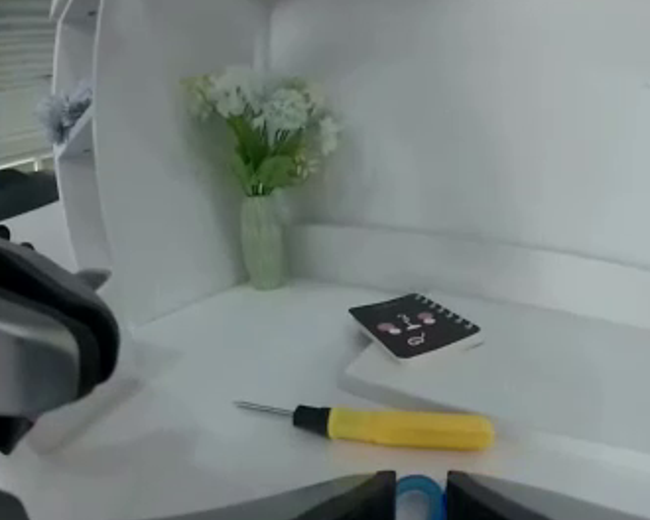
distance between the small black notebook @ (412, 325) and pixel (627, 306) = 241 mm
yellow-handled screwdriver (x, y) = (383, 428)
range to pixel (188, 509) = 118 mm
